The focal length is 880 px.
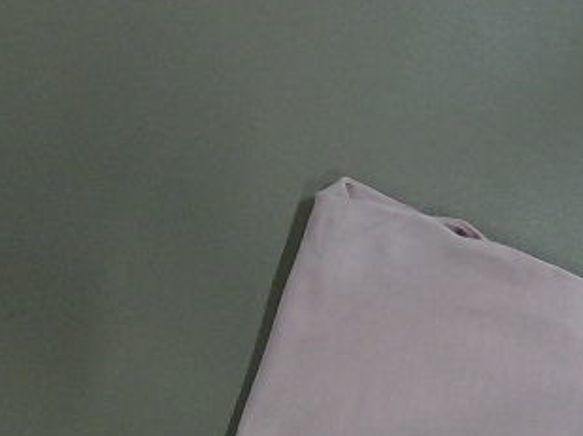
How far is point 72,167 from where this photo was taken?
0.256 meters

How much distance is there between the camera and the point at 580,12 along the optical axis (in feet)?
1.099

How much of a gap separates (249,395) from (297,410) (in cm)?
1.5

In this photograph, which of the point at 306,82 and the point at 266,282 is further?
the point at 306,82

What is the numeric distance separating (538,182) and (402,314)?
7.6cm

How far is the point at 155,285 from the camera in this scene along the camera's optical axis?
0.838 feet

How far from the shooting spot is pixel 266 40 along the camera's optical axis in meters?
0.287

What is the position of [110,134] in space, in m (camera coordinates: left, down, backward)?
(0.052, -0.024, -0.262)

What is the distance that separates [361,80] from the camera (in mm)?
295

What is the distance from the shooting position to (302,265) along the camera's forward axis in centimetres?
27.0

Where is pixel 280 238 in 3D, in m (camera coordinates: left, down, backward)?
(0.003, 0.006, -0.271)

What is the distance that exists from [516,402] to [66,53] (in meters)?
0.177

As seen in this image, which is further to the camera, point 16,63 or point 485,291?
point 485,291

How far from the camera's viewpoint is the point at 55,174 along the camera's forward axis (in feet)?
0.834

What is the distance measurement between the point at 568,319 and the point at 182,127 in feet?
0.478

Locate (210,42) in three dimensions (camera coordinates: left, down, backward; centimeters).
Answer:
(2.5, -5.5, -28.0)

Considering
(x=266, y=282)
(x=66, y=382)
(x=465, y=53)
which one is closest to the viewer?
(x=66, y=382)

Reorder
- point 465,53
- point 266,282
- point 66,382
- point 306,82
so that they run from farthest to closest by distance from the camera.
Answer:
point 465,53, point 306,82, point 266,282, point 66,382

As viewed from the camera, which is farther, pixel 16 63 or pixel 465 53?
pixel 465 53

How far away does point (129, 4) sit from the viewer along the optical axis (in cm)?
27.4

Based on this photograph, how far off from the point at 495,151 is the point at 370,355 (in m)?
0.089

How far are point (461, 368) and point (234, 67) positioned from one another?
120 mm

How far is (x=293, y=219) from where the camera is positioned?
0.274m
